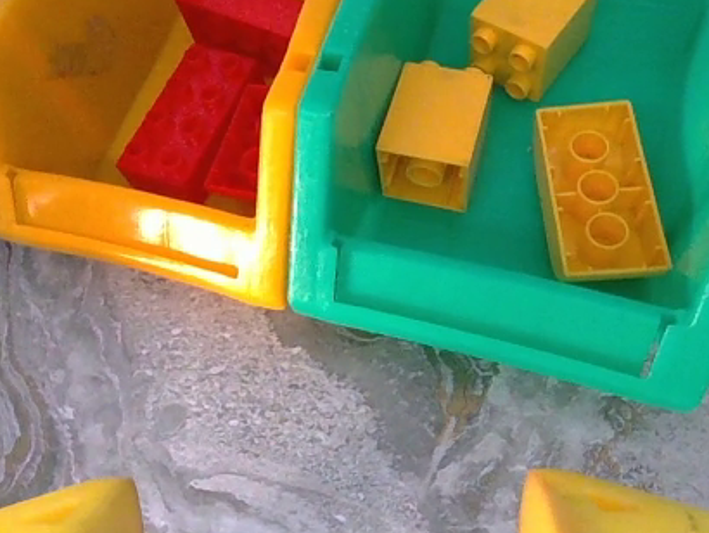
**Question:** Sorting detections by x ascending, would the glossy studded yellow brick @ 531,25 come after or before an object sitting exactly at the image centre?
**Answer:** After

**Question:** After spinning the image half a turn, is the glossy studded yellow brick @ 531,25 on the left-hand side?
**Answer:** Yes

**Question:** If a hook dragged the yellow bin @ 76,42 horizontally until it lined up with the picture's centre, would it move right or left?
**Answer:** Right

